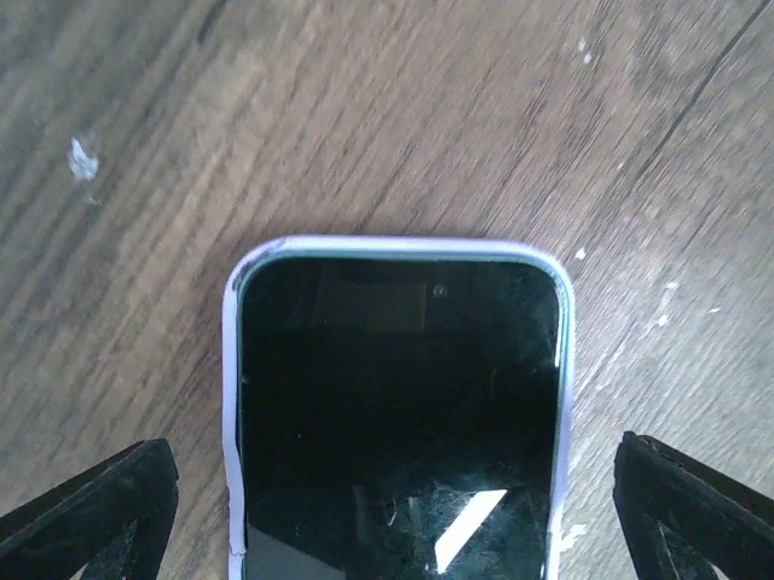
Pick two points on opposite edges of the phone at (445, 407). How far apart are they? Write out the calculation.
Physical size ≈ 7.8 cm
Opposite edges: (224, 407), (570, 407)
Apparent size = 570 - 224 = 346 px
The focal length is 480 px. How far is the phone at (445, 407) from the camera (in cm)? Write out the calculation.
Distance from the camera = focal length * physical size / apparent size = 480 * 7.8 / 346 = 10.8 cm
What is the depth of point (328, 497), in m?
0.108
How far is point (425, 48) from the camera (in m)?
0.108
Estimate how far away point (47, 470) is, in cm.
11.4
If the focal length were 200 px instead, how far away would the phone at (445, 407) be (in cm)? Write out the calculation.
Distance from the camera = focal length * physical size / apparent size = 200 * 7.8 / 346 = 4.5 cm
